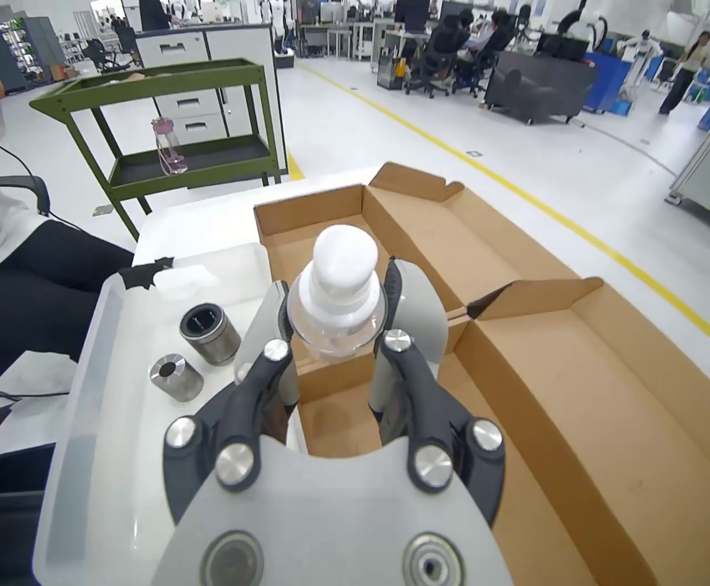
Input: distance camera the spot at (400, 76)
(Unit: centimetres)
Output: 322.8 cm
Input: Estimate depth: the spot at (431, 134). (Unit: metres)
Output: 2.326 m
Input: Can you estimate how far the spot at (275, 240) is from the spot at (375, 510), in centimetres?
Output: 48.1 cm
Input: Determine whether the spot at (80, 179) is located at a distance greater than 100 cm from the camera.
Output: Yes
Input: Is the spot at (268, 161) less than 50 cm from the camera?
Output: No
